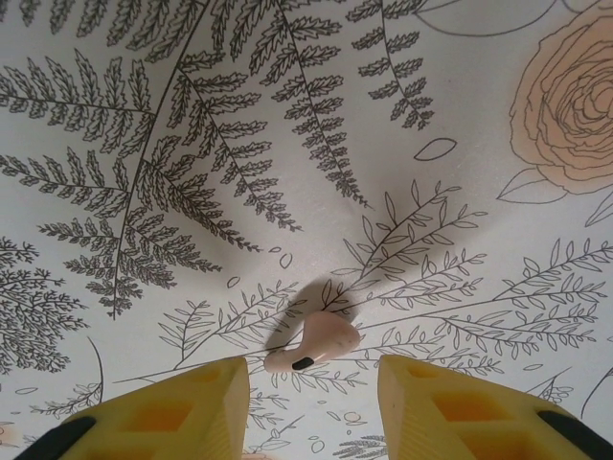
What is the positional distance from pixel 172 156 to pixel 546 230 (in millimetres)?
94

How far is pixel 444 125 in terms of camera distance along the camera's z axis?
0.267 ft

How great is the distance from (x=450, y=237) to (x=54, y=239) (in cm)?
10.5

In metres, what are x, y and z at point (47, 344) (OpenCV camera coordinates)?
(-0.086, 0.037, 0.121)

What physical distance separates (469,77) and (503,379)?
0.099 m

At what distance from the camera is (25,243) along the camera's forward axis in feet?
0.330

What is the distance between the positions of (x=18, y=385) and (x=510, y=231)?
0.554 feet

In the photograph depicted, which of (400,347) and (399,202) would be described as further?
(400,347)

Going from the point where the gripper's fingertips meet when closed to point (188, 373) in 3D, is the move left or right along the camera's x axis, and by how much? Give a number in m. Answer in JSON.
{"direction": "left", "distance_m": 0.027}

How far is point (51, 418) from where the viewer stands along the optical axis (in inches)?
5.58

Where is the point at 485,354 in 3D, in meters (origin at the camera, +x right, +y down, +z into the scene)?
(0.056, 0.039, 0.118)

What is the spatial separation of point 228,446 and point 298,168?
0.060 meters

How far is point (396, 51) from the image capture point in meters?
0.074

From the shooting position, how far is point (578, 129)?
0.081m

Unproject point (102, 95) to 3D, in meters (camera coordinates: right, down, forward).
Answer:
(-0.045, -0.029, 0.080)

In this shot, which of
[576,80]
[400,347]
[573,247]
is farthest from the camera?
[400,347]

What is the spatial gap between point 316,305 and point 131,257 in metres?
0.053

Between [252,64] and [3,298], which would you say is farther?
[3,298]

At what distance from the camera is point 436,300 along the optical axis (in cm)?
10.7

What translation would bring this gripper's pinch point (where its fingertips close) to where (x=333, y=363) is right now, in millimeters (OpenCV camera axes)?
(7, 8, 28)

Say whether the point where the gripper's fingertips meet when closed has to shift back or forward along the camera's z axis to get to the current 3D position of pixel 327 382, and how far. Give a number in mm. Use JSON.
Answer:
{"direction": "forward", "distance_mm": 33}

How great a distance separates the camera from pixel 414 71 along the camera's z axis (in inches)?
3.00

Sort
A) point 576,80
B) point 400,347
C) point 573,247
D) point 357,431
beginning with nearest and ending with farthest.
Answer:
point 576,80
point 573,247
point 400,347
point 357,431

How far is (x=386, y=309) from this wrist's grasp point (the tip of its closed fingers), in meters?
0.029

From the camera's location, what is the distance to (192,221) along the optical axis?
9.6cm

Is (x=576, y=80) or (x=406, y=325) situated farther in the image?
(x=406, y=325)

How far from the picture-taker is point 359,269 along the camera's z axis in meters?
0.102
